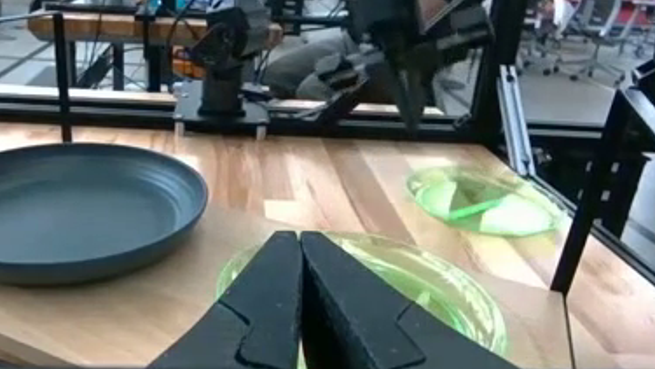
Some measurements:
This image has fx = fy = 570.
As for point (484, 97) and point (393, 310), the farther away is point (484, 97).
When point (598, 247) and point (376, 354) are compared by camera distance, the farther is point (598, 247).
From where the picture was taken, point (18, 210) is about 16 inches away.
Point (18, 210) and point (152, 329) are 7 inches apart.
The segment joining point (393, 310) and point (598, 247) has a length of 22 inches.
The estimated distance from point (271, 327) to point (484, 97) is 32 inches.
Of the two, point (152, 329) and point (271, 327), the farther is point (152, 329).
